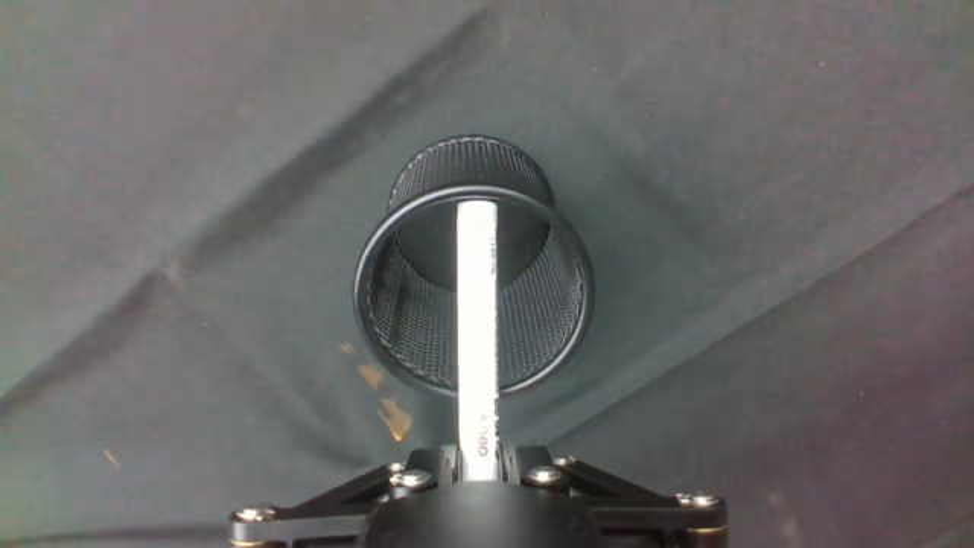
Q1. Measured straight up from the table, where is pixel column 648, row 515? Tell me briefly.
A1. It's 230 mm up.

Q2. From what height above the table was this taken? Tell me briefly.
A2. The camera is at 325 mm.

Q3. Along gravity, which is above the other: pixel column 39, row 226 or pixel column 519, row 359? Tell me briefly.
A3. Pixel column 519, row 359 is higher.

